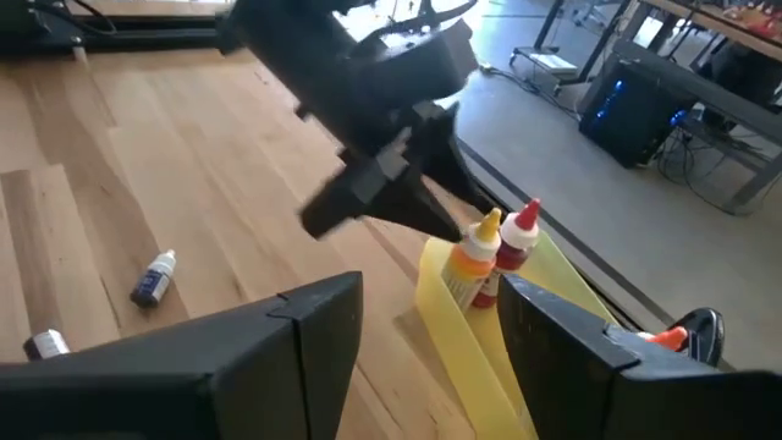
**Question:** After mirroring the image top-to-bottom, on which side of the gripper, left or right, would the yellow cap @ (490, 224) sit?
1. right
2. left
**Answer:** 1

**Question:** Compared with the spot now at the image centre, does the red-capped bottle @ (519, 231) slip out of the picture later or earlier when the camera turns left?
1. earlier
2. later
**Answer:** 1

